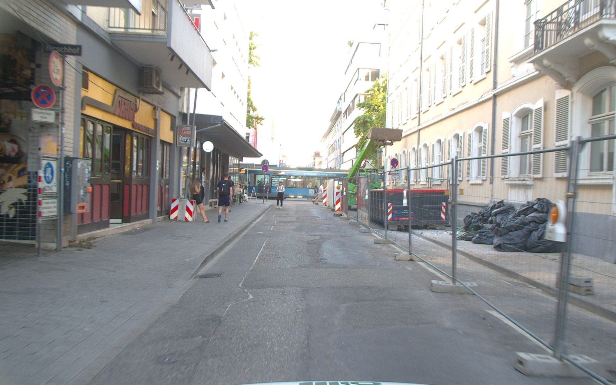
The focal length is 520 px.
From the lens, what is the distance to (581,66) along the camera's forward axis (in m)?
13.1

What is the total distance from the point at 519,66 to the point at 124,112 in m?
12.3

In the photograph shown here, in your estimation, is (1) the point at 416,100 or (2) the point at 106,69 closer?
(2) the point at 106,69

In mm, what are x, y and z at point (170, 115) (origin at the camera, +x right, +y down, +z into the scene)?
(-5103, -2534, 18577)

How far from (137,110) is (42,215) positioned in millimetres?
5312

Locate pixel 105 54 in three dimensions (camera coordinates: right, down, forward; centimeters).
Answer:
(-482, -300, 1205)

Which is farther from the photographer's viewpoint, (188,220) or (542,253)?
(188,220)

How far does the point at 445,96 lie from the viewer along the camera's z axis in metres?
25.3

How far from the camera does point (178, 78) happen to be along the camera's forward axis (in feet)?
53.4

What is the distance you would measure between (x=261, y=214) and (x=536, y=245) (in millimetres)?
15691

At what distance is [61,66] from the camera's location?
9.60m

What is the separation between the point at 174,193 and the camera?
62.6 feet

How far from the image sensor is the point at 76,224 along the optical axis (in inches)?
422

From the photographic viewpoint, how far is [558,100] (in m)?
14.1

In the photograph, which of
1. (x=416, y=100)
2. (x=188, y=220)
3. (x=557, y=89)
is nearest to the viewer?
(x=557, y=89)

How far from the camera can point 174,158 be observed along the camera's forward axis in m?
19.1

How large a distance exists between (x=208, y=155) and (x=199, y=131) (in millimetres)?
3333

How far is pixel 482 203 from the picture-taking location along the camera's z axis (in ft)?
64.7

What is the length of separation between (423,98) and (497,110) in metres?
11.3

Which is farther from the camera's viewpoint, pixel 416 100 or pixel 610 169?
pixel 416 100

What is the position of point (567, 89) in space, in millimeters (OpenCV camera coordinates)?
(6683, -2492, 13599)

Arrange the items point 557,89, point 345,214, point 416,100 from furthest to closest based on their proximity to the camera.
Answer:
point 416,100, point 345,214, point 557,89

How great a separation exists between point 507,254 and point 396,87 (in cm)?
2653
